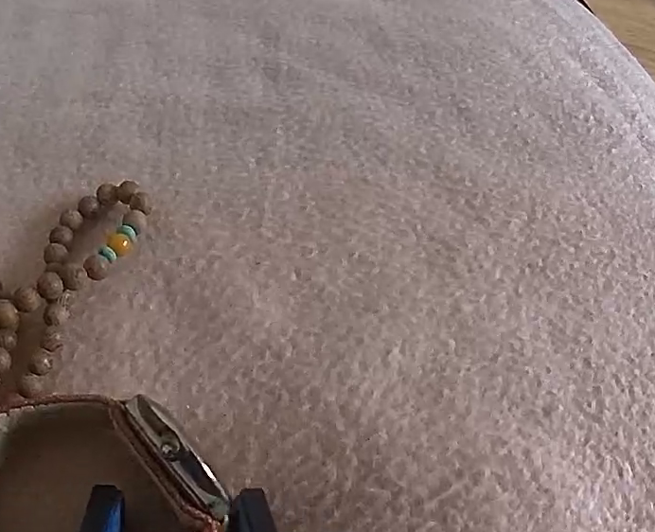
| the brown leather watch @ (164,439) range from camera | 4.1 in |
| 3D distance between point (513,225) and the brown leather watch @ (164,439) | 4.9 in |
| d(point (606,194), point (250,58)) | 5.5 in |
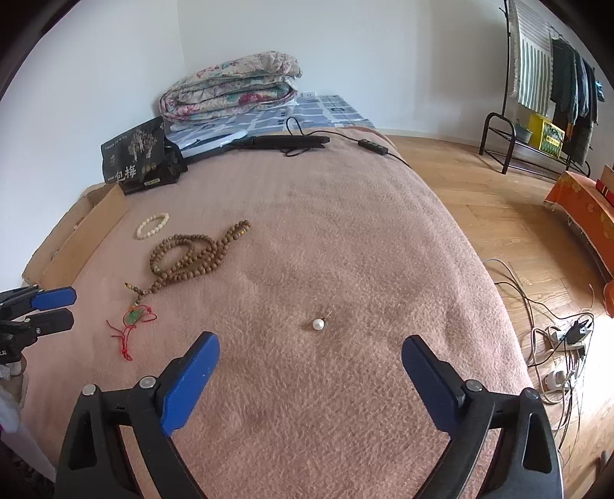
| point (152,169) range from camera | 15.3 in |
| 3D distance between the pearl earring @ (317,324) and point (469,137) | 83.4 in |
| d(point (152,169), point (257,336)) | 17.5 in |
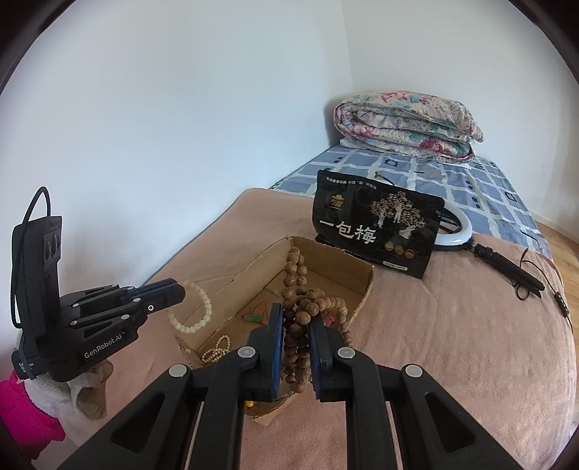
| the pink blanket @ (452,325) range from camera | 10.6 in |
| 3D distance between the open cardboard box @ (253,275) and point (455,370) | 13.6 in |
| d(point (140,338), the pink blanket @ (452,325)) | 21.1 in |
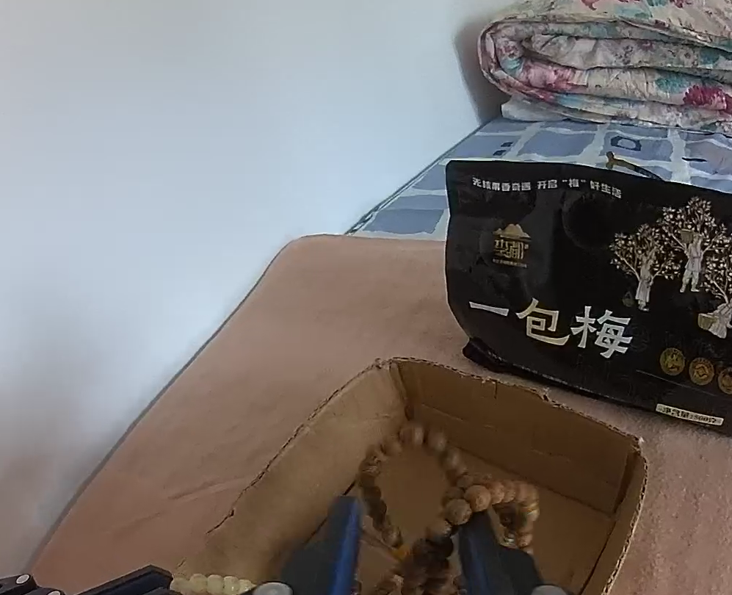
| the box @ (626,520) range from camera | 5.9 in |
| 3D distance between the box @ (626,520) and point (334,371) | 10.4 in |
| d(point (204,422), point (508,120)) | 36.5 in |
